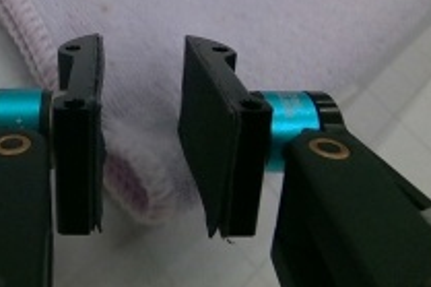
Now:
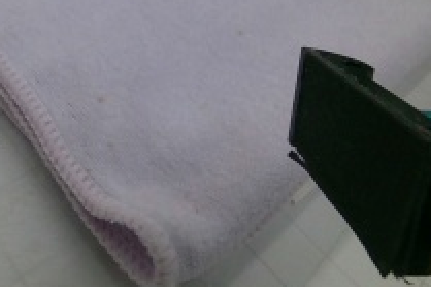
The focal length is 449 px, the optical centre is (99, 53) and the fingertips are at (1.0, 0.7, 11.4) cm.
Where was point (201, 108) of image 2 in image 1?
[217, 22]
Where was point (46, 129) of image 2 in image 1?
[41, 45]
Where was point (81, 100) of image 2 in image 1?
[82, 8]
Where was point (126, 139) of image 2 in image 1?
[130, 57]
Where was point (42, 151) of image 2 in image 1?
[33, 66]
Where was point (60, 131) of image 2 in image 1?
[57, 47]
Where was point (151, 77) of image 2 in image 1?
out of view
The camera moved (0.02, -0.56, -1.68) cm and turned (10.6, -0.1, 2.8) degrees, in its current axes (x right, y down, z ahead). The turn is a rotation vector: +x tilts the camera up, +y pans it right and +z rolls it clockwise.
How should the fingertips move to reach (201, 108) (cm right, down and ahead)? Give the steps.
Same point in image 1: (217, 22)
Lens distortion: small, but the parallax is too slight for a reliable depth
Depth by eye ≈ 15.4 cm
Right of the camera = (x − centre x) × depth ÷ focal length = (201 − 99) × 15.4 ÷ 449 = 3.5 cm
Down from the camera = (y − centre y) × depth ÷ focal length = (108 − 53) × 15.4 ÷ 449 = 1.9 cm
Offset = (right, down, depth) − fingertips = (3.5, 1.9, 15.4) − (1.0, 0.7, 11.4) = (2.5, 1.2, 4.0) cm
If I closed now, would that point be between the fingertips? no
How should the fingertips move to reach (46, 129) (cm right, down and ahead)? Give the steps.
Same point in image 1: (41, 45)
Lens distortion: small
Corrected for the turn = (41, 45) rotated by (-10.6, 0.1, -2.8) degrees = (43, 132)
Disparity in x = 43 − 46 = -3 px, too small to triangulate
Depth by eye ≈ 13.0 cm
Right of the camera = (x − centre x) × depth ÷ focal length = (46 − 99) × 13.0 ÷ 449 = -1.5 cm
Down from the camera = (y − centre y) × depth ÷ focal length = (129 − 53) × 13.0 ÷ 449 = 2.2 cm
Offset = (right, down, depth) − fingertips = (-1.5, 2.2, 13.0) − (1.0, 0.7, 11.4) = (-2.5, 1.5, 1.6) cm
If I closed now, would that point be between the fingertips? no
